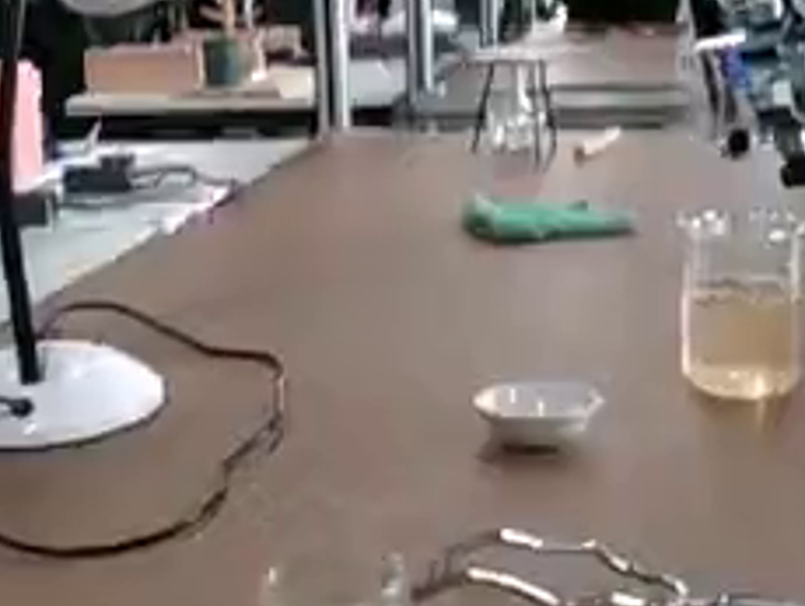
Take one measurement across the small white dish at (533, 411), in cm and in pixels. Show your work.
Actual size ≈ 6.1 cm
Edges: (481, 415), (596, 415)
Size in the image = 596 - 481 = 115 px
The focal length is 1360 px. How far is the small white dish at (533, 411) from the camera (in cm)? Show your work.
Depth = focal length * actual size / size in the image = 1360 * 6.1 / 115 = 72.1 cm
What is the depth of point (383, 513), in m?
0.65
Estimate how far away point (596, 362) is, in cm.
87.5
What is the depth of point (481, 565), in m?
0.59
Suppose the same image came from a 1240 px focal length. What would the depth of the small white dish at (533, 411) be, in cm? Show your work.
Depth = focal length * actual size / size in the image = 1240 * 6.1 / 115 = 65.8 cm
